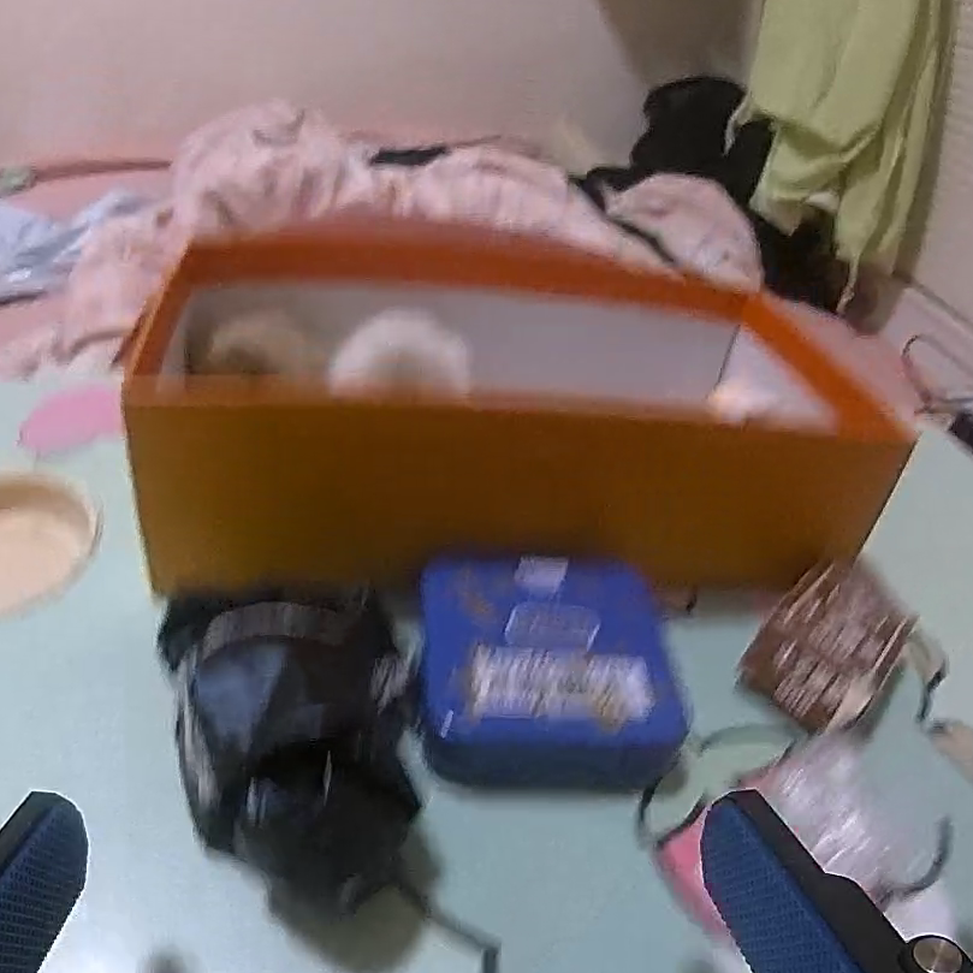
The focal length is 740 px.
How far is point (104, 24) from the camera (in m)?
0.982
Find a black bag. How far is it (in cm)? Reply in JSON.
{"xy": [290, 724], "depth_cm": 11.7}
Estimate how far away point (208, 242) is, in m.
0.236
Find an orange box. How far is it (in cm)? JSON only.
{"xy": [585, 441], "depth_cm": 17.6}
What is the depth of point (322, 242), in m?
0.248
